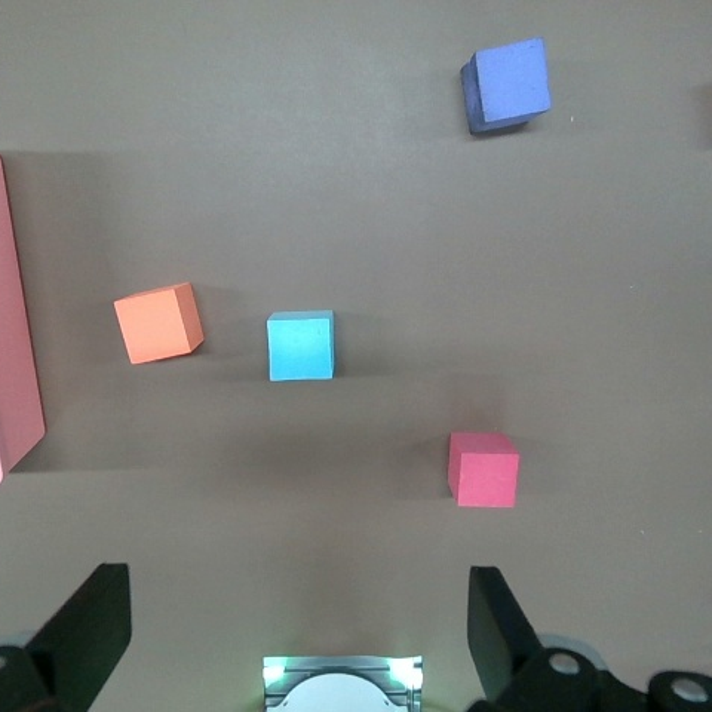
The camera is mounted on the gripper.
Q: How much left-right adjustment before the fingers are lined up with the carried blue block near column 298, row 334 (inches)?
A: left: 1.1 inches
Q: Compute the distance along the gripper's forward axis from the finger tips to the carried blue block near column 298, row 334. I need it in inches.
A: 15.1 inches
Q: Gripper-frame vertical error to the carried blue block near column 298, row 334 (inches)?
A: up: 2.2 inches
